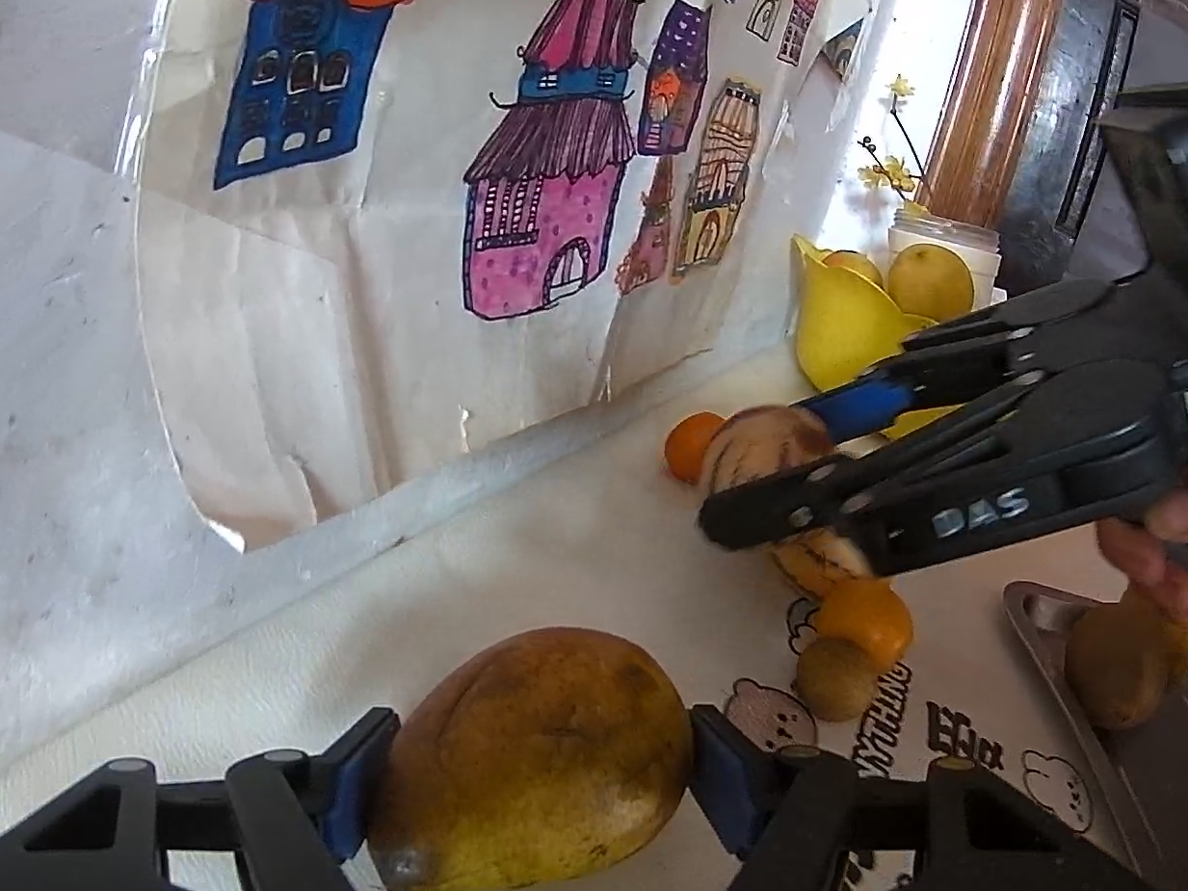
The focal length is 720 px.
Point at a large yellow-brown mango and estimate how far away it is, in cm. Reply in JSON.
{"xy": [534, 746], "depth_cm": 11.6}
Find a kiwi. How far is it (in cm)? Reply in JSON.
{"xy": [833, 681], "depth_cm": 20.6}
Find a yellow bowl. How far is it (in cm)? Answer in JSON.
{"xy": [843, 333], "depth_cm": 41.9}
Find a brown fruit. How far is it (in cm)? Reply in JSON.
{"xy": [1120, 671], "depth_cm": 22.4}
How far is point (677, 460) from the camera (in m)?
0.313
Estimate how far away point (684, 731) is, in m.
0.129
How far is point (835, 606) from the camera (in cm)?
22.9
